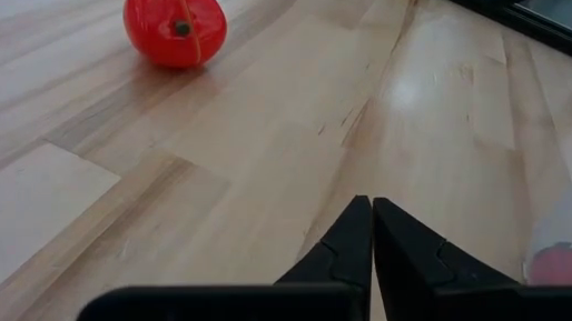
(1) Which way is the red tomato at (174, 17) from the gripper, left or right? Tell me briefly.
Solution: I'm going with left.
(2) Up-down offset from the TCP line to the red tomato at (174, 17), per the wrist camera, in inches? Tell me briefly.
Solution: Nudge it 2.4 in up.
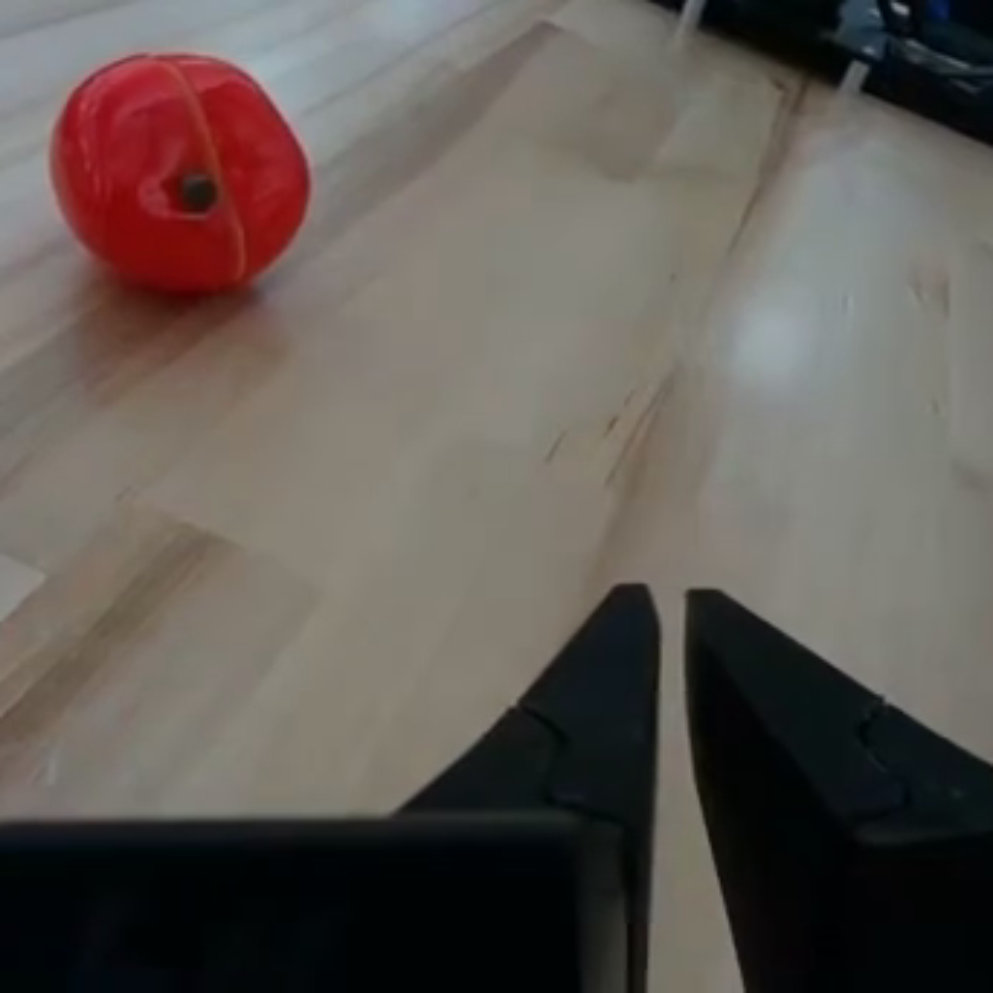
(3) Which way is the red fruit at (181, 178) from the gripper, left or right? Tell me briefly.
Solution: I'm going with left.
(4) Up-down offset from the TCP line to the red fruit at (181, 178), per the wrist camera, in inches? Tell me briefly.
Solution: Nudge it 1.9 in up.
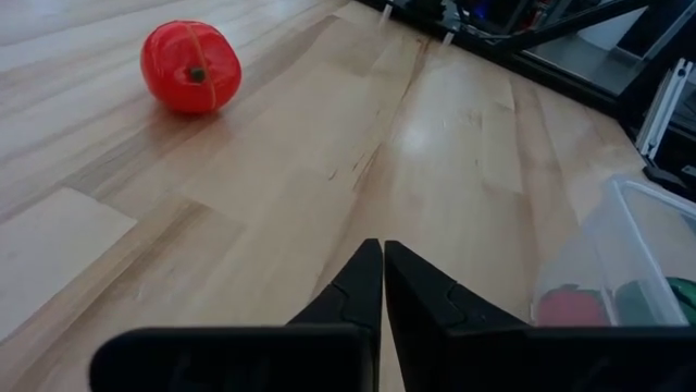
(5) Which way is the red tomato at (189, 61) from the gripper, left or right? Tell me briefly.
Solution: I'm going with left.
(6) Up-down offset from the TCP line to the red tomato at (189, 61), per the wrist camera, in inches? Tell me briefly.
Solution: Nudge it 2.4 in up.
